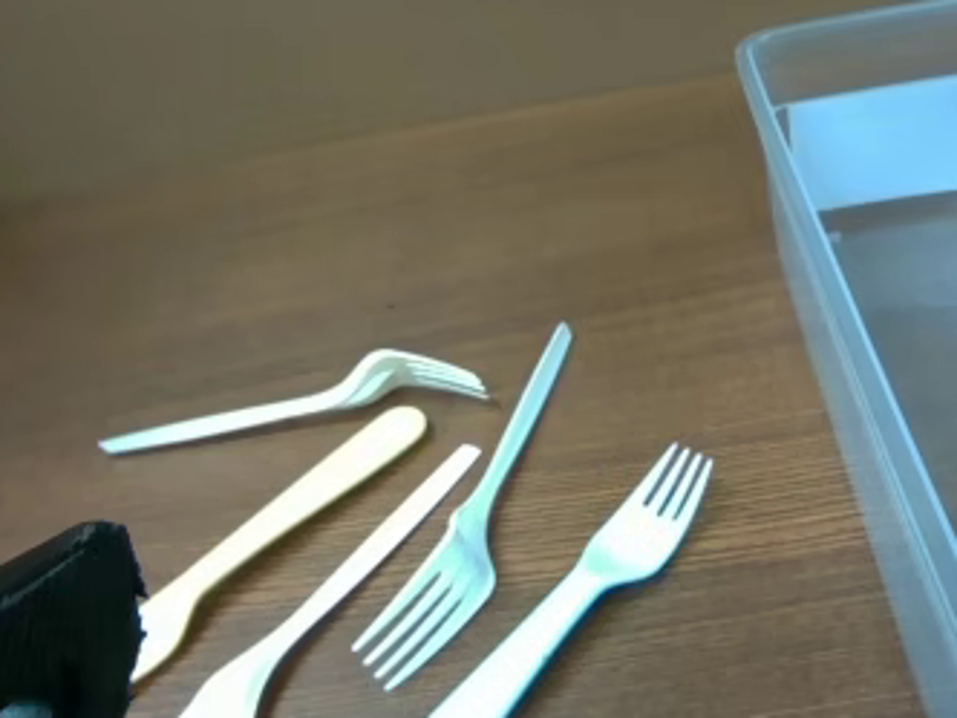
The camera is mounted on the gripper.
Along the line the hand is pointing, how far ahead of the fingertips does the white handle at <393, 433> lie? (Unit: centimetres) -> 22.5 cm from the fingertips.
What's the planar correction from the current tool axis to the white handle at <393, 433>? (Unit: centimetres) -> It's 7.7 cm to the left and 15.7 cm down.
